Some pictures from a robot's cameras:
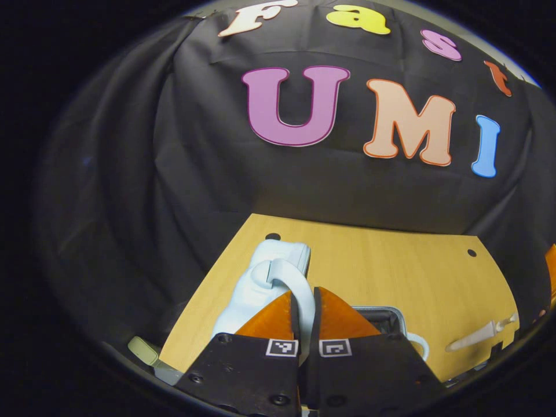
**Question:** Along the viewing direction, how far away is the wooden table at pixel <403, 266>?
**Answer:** 442 mm.

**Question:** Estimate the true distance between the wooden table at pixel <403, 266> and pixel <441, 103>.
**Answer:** 575 mm.

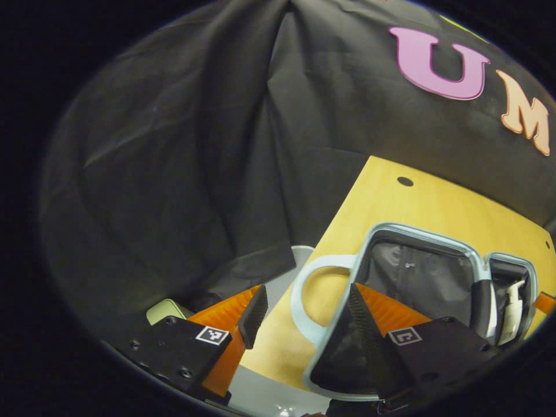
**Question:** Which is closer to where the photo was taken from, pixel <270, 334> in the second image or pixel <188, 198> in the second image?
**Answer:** Pixel <270, 334> in the second image.

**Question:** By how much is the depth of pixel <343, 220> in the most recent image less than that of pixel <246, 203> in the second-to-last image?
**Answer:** 355 mm.

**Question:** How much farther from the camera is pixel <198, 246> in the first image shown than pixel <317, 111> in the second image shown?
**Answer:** 278 mm.

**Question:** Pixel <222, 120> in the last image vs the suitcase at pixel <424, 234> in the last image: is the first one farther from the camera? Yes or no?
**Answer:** Yes.

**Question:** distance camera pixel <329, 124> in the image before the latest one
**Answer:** 454 mm.

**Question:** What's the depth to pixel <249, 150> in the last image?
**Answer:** 612 mm.

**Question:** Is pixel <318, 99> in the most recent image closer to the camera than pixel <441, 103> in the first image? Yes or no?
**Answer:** No.

